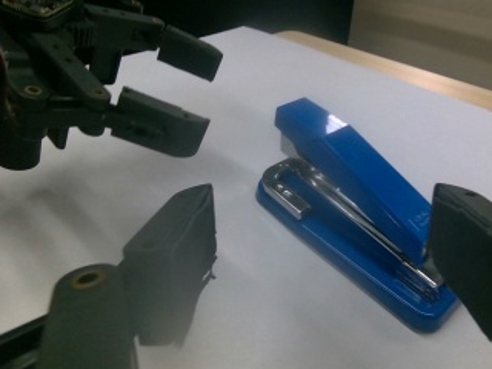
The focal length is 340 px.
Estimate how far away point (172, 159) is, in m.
0.259
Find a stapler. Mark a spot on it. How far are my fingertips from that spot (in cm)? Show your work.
Where the fingertips would meet: pixel (319, 203), depth ≈ 11.2 cm
Stapler: pixel (332, 191), depth ≈ 18.9 cm
Forward = object depth - fingertip depth = 18.9 - 11.2 = 7.7 cm
Right of the fingertips ≈ 1.4 cm
Down from the fingertips ≈ -0.2 cm
Distance = √(forward² + right² + down²) = √(7.7² + 1.4² + (-0.2)²) = 7.8 cm
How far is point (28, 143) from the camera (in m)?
0.196
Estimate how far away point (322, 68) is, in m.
0.397
